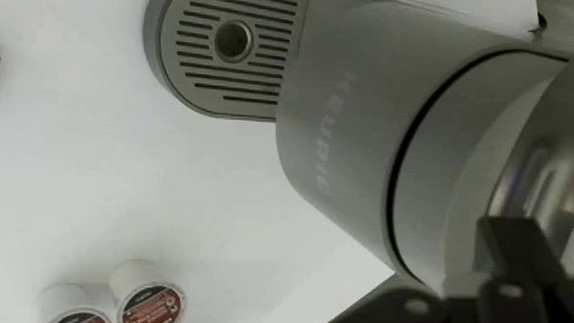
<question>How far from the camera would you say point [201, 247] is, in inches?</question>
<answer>around 21.9 in</answer>
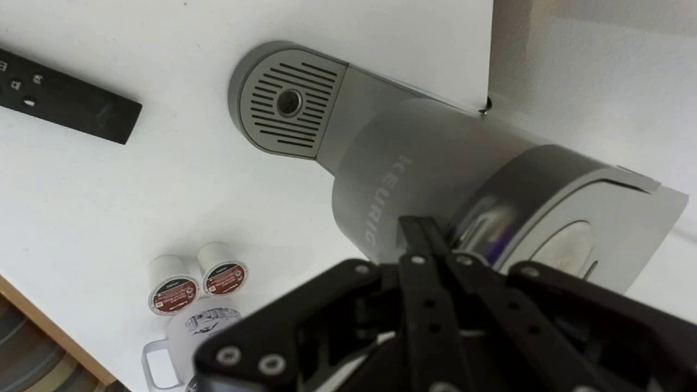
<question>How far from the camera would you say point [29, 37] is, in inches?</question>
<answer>around 11.3 in</answer>
